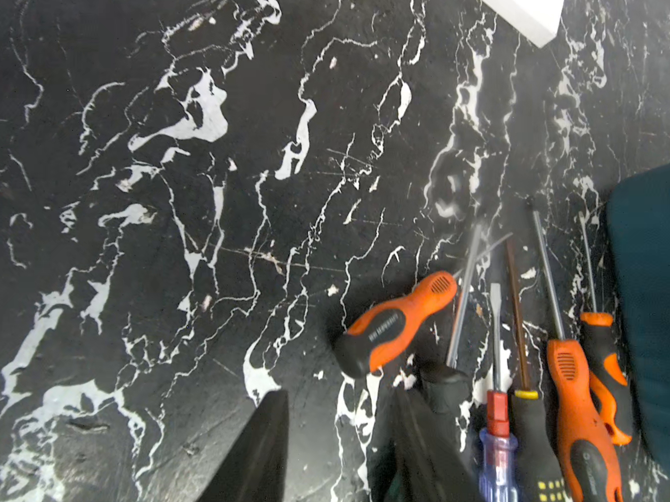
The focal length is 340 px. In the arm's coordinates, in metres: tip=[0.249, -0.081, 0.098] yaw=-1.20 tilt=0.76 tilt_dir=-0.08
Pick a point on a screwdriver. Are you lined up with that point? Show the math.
Screwdriver: pixel (584, 444)
Where the gripper would land if lowered straight down: (280, 353)
Error right in the picture ≈ 0.189 m
Error up in the picture ≈ -0.060 m
Picture right, in the arm's axes = (cos(yaw), sin(yaw)) = (cos(-1.20), sin(-1.20)) = (0.362, -0.932)
Picture up, in the arm's axes = (-sin(yaw), cos(yaw)) = (0.932, 0.362)
Move = error right × picture right + error up × picture up = 0.189 × (0.362, -0.932) + (-0.060) × (0.932, 0.362) = (0.012, -0.198) m
New position = tip + move = (0.249, -0.081) + (0.012, -0.198) = (0.261, -0.279) m
Distance to move = √(0.012² + (-0.198)²) = 0.198 m
Lined up (within 0.02 m)? 0.198 ≥ 0.02, so no
